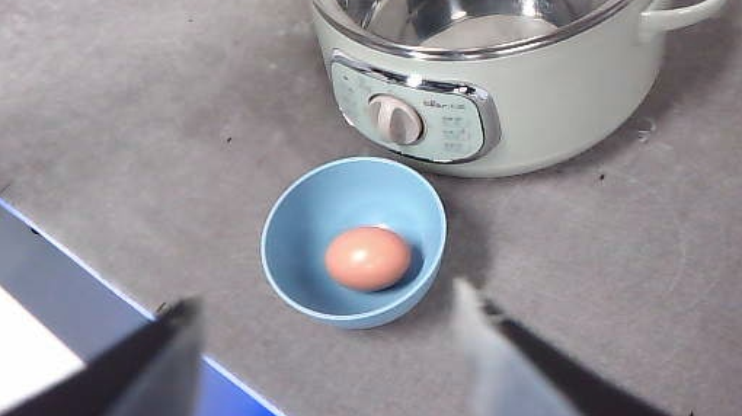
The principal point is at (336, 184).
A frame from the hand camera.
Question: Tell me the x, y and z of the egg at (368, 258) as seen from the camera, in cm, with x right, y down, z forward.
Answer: (2.1, 4.8, 42.2)

